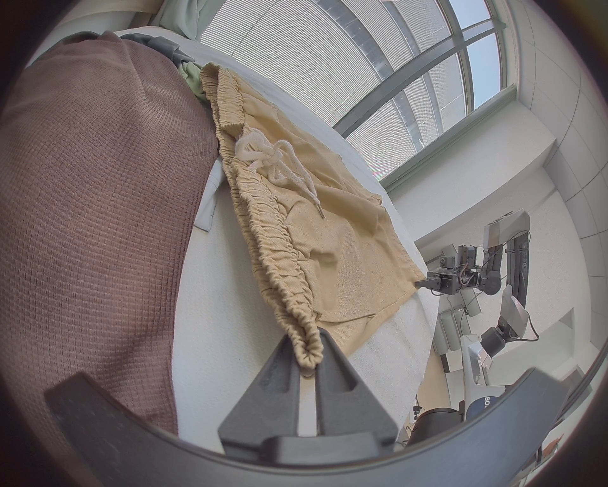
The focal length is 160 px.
Please tell me whether point column 213, row 225 or point column 227, row 325 is farther from the camera.
Answer:
Point column 213, row 225.
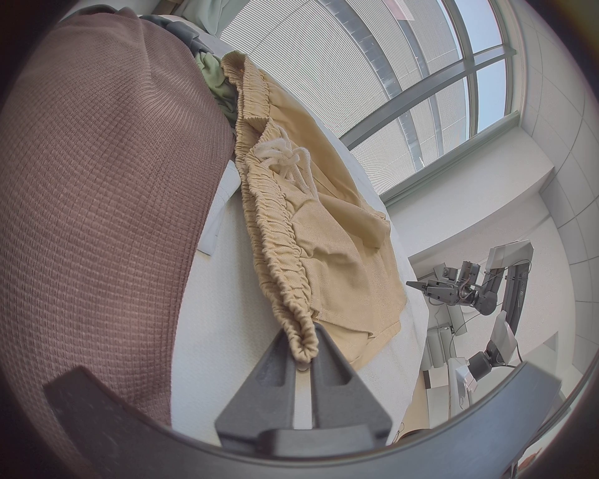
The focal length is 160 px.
Please tell me whether point column 241, row 239 or point column 363, row 234 is farther from the camera.
Answer:
Point column 363, row 234.
